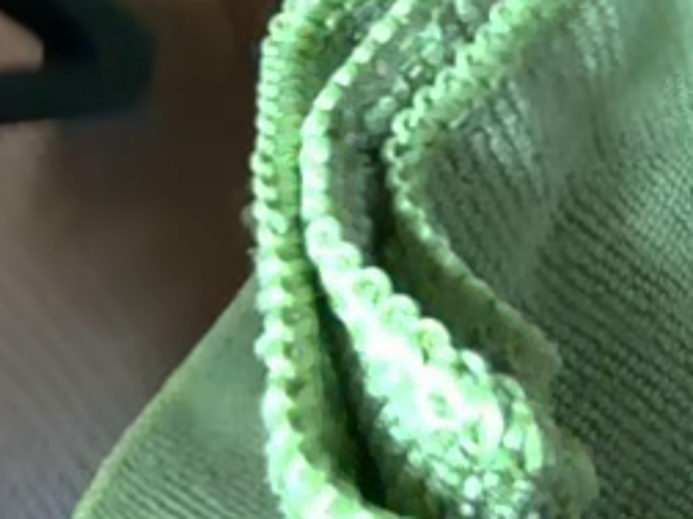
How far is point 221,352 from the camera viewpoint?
0.634 feet

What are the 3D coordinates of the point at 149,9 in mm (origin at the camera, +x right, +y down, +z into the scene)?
(-49, -63, 228)

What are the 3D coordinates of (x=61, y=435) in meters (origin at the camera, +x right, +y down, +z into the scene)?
(-0.060, 0.037, 0.198)

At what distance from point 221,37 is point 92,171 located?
4.5cm

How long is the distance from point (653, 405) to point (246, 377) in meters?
0.082

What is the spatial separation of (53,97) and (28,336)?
0.075 m

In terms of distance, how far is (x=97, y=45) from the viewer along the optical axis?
15.6cm

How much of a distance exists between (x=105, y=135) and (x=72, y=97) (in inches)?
2.62

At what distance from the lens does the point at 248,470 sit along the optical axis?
0.181 m

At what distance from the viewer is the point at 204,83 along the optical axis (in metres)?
0.216

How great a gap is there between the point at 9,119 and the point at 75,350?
72 millimetres

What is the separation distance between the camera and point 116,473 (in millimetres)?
191

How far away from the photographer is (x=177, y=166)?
211 mm

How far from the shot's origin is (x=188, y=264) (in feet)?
0.666

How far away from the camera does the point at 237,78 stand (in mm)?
215

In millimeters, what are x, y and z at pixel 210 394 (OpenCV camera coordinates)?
(-28, 28, 191)

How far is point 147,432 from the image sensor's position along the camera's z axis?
19.2 centimetres
